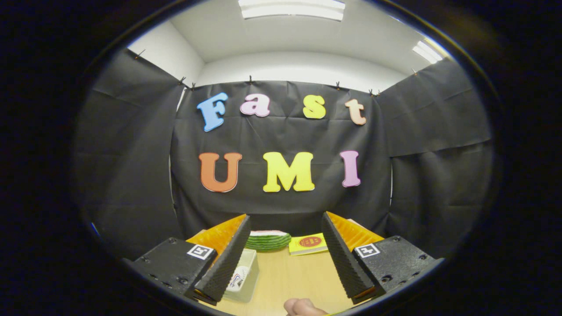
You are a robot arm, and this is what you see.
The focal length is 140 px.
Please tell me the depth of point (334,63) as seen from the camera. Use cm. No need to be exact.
127
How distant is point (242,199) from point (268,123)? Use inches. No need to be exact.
25
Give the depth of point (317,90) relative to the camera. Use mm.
1086
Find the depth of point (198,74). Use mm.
1095
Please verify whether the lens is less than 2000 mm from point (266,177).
Yes
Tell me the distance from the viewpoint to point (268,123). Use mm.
981
